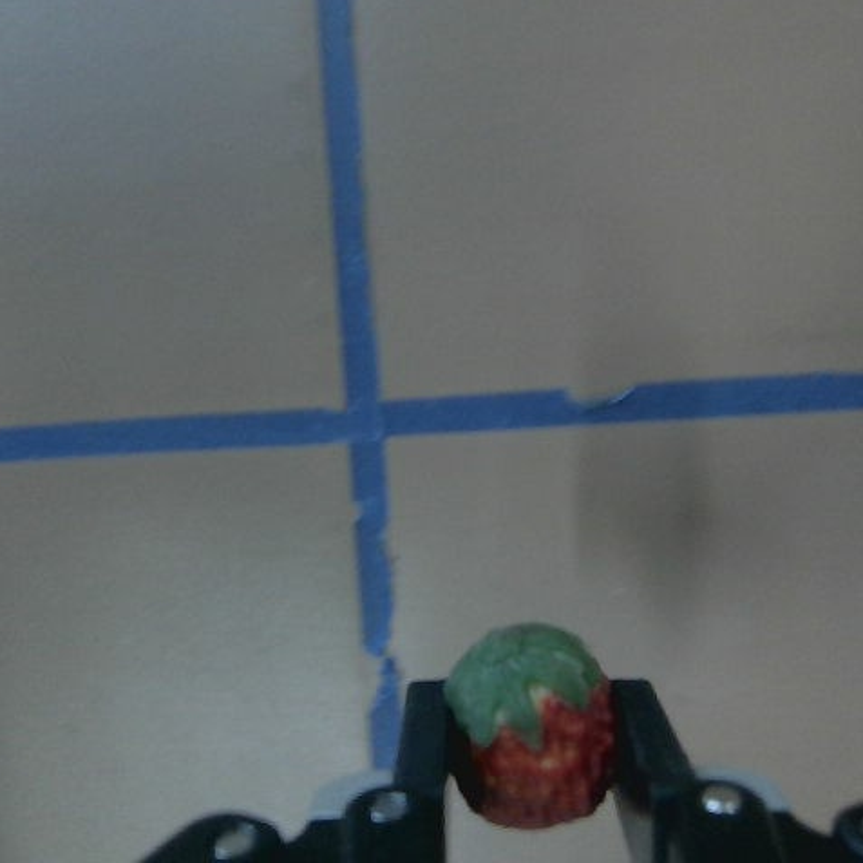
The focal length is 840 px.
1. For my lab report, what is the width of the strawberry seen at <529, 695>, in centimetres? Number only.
2.4
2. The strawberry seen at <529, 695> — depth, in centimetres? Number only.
13.4
